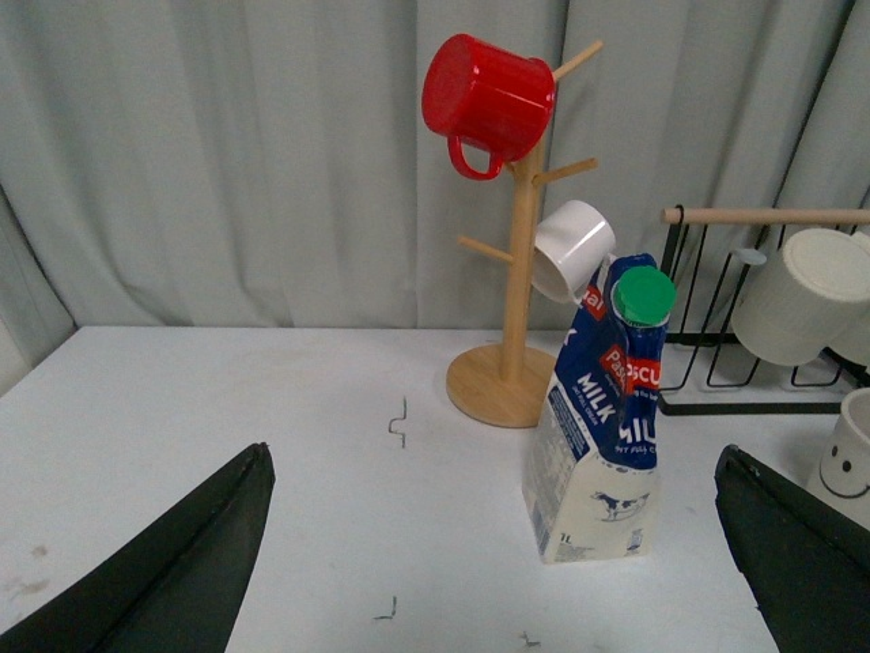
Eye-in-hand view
Left/right direction to push the green cap seen at <645, 295> to the small white mug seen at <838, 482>: right.
Considering the cup and the wooden mug stand seen at <496, 381>, the object farther from the gripper's fingertips is the wooden mug stand.
the depth move for the green cap seen at <645, 295> to reach the wooden mug stand seen at <496, 381>, relative to the camera, is farther
Looking at the image, the green cap seen at <645, 295> is positioned relative to the small white mug in this vertical direction: up.
